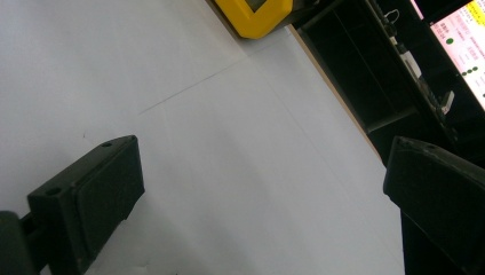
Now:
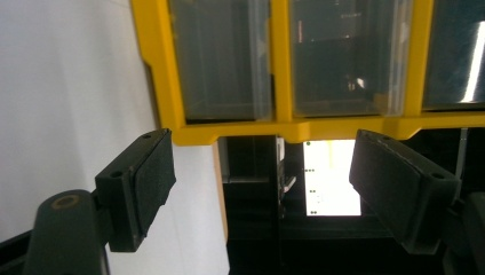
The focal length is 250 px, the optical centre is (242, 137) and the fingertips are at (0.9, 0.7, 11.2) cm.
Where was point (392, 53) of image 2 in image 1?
out of view
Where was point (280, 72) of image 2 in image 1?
out of view
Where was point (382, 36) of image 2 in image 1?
out of view
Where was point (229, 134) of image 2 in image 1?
out of view
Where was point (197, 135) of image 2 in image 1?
[269, 11]
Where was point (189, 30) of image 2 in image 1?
out of view
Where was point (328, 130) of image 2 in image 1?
out of view
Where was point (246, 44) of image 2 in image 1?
out of view
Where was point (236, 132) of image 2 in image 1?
out of view
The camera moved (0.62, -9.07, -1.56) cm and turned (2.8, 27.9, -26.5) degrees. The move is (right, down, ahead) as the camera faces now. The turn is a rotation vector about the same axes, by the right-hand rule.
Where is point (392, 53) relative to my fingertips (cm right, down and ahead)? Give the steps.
In image 1: out of view, so can't triangulate
Depth by eye ≈ 17.8 cm
Right of the camera = (x − centre x) × depth ÷ focal length = (392 − 242) × 17.8 ÷ 250 = 10.7 cm
Down from the camera = (y − centre y) × depth ÷ focal length = (53 − 137) × 17.8 ÷ 250 = -6.0 cm
From the fingertips = (right, down, depth) − fingertips = (10.7, -6.0, 17.8) − (0.9, 0.7, 11.2) = (9.8, -6.7, 6.6) cm
If I closed now, would that point be between the fingertips? no
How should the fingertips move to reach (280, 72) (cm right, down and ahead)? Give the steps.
In image 1: out of view, so can't triangulate
Depth by eye ≈ 19.4 cm
Right of the camera = (x − centre x) × depth ÷ focal length = (280 − 242) × 19.4 ÷ 250 = 2.9 cm
Down from the camera = (y − centre y) × depth ÷ focal length = (72 − 137) × 19.4 ÷ 250 = -5.0 cm
From the fingertips = (right, down, depth) − fingertips = (2.9, -5.0, 19.4) − (0.9, 0.7, 11.2) = (2.0, -5.7, 8.2) cm
If I closed now, would that point be between the fingertips? no
